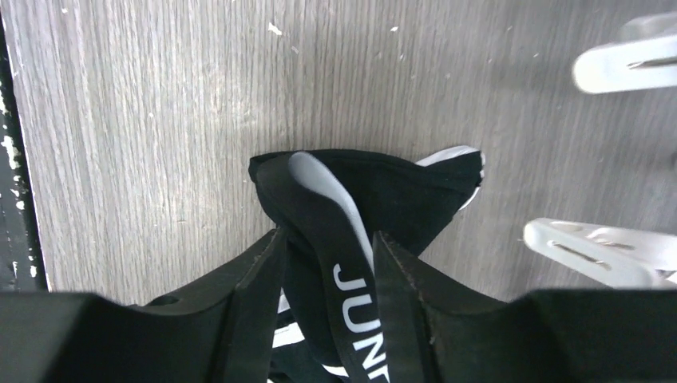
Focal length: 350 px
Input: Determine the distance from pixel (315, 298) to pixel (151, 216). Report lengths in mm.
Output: About 95mm.
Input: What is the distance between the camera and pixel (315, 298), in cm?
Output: 16.1cm, roughly.
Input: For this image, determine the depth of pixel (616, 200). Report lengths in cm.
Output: The camera is 21.2cm from pixel (616, 200).
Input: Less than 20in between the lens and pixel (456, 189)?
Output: Yes
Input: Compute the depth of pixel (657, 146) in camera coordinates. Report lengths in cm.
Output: About 20.5cm.
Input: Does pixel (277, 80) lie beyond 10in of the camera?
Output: No
